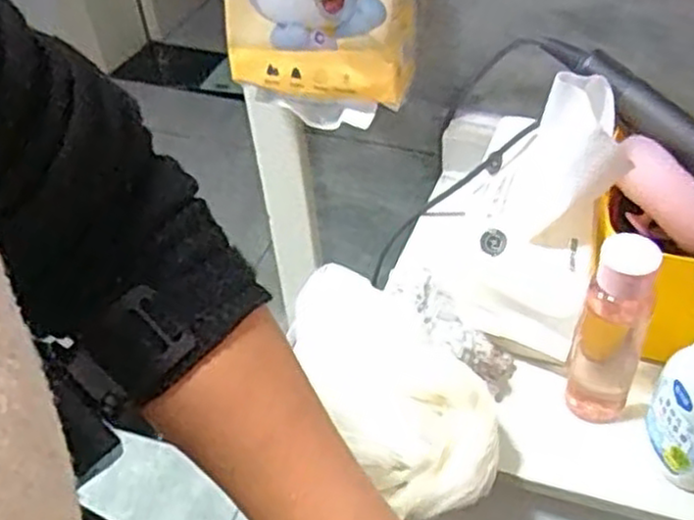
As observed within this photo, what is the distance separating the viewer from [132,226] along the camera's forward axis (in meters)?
0.321

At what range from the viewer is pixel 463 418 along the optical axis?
1.609 feet

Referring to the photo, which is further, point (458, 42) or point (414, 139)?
point (414, 139)

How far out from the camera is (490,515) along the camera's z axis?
576mm

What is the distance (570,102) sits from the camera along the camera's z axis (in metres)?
0.540

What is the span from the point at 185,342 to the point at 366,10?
0.420 m

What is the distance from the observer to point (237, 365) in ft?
1.103

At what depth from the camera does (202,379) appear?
0.333 metres

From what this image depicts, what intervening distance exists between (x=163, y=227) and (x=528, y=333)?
338 mm

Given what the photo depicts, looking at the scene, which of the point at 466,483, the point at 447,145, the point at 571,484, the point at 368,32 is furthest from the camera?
the point at 447,145

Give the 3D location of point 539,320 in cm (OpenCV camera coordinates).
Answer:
(14.7, 4.7, 56.7)

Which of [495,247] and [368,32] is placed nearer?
[495,247]

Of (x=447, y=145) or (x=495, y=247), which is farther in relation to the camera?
(x=447, y=145)

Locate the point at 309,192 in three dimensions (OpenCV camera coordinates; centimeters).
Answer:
(-4.5, -8.4, 94.6)

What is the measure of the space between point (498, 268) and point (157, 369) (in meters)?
0.317

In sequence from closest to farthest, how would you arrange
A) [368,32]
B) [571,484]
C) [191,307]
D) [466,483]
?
[191,307] < [466,483] < [571,484] < [368,32]

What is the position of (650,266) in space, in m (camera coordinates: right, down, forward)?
(0.194, 0.005, 0.464)

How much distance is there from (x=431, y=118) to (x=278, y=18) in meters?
0.198

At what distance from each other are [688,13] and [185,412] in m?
0.548

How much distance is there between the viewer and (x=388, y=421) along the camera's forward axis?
50.0cm

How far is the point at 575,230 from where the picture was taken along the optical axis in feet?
1.890

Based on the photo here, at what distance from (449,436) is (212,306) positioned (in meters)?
0.215

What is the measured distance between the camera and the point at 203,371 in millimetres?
333
